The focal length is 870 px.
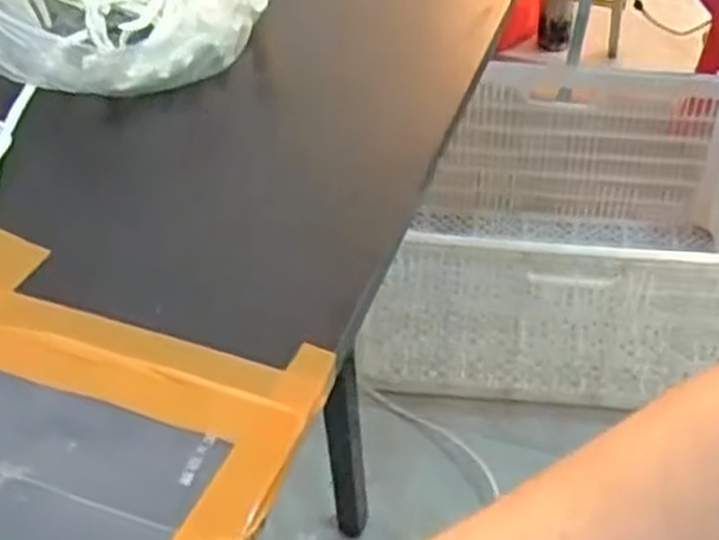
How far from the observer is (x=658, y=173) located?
1.495 m

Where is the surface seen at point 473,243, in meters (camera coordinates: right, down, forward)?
(0.142, -0.033, 1.072)

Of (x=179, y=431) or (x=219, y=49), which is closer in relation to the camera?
(x=179, y=431)

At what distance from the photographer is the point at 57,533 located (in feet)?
1.145

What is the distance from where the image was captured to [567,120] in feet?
4.808

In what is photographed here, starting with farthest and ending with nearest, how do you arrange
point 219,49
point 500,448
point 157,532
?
1. point 500,448
2. point 219,49
3. point 157,532

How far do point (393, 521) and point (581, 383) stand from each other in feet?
1.138

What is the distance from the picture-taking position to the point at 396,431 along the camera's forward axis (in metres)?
1.249

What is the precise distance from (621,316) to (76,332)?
1060mm

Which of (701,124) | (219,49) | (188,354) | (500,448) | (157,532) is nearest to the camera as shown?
(157,532)

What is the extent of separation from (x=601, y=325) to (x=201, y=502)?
3.533ft

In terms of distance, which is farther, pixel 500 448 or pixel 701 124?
pixel 701 124

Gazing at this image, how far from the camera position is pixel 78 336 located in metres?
0.415

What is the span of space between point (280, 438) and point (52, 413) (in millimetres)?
98

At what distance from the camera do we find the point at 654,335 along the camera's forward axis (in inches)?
51.87

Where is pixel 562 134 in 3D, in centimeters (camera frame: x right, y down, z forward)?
(35.4, -23.5, 147.8)

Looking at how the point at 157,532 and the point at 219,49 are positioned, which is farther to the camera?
the point at 219,49

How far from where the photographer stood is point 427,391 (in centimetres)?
131.1

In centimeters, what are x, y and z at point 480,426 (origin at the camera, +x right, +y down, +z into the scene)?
(17.7, 22.3, 127.1)

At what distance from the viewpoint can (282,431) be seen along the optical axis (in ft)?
1.218

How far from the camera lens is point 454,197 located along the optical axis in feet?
5.103

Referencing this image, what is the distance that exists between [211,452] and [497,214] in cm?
124.9
